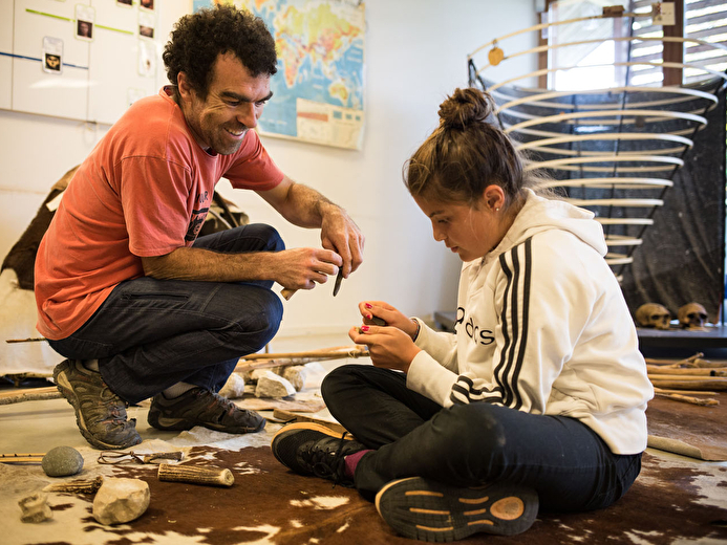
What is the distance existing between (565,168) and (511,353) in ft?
9.61

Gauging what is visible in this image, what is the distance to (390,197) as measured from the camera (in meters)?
4.34

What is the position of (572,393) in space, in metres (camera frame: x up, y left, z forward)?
(-0.23, -0.40, 1.16)

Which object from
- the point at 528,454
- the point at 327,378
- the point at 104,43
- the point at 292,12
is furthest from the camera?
the point at 292,12

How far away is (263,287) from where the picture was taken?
182 centimetres

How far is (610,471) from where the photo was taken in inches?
45.6

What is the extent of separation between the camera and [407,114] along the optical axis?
437 centimetres

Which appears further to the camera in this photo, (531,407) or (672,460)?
(672,460)

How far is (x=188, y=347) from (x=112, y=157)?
54 cm

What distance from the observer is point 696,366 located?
9.66 feet

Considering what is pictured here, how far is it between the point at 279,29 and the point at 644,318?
2871 millimetres

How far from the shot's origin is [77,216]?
1632mm

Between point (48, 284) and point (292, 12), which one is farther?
point (292, 12)

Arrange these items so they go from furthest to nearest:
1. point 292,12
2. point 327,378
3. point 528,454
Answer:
1. point 292,12
2. point 327,378
3. point 528,454

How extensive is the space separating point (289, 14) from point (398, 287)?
6.45ft

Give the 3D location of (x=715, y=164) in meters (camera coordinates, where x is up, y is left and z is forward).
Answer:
(0.70, -2.27, 3.94)

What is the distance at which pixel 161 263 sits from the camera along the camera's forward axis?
162 cm

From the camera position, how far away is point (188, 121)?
1.66m

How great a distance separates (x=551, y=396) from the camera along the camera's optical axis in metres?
1.18

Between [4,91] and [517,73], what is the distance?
374cm

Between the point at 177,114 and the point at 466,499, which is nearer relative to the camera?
the point at 466,499

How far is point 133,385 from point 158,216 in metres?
0.47

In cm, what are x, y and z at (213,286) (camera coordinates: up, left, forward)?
(-4, 42, 167)
